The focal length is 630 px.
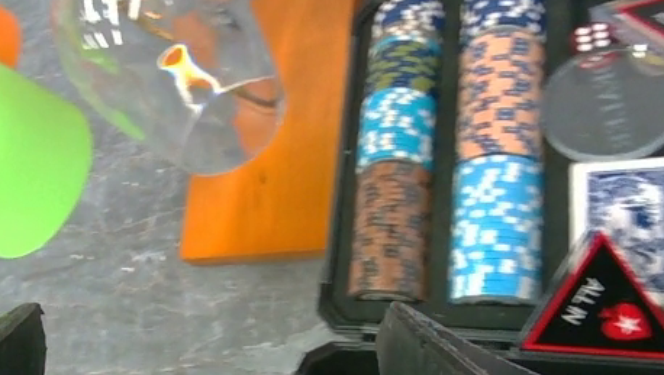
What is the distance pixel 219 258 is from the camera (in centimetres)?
41.8

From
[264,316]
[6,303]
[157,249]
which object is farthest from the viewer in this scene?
[6,303]

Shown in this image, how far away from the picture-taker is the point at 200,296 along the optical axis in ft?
1.417

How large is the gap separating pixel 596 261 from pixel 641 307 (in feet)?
0.081

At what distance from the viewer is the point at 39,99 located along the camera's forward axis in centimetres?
25.7

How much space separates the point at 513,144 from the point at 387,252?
0.077 meters

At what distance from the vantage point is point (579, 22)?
1.122 ft

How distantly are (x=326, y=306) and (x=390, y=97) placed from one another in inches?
4.61

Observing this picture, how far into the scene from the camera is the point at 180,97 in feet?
0.753

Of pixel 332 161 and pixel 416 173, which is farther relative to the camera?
pixel 332 161

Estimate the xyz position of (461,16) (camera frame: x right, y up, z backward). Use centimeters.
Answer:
(6.8, 9.3, -37.1)

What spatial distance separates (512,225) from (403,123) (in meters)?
0.080

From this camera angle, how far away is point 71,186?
0.855ft

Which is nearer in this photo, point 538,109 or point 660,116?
point 660,116

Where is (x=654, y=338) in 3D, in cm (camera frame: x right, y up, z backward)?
(12.3, -5.9, -26.4)

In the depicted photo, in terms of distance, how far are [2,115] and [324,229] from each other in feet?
0.679

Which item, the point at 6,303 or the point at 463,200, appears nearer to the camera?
the point at 463,200

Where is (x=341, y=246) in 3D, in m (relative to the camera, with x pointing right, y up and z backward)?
(0.004, -0.033, -0.348)

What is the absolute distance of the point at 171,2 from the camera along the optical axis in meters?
0.211

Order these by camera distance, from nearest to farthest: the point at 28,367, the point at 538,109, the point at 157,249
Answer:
the point at 28,367 → the point at 538,109 → the point at 157,249

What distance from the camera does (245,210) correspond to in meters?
0.420

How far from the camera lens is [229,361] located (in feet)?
1.320

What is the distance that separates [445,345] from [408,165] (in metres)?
0.225
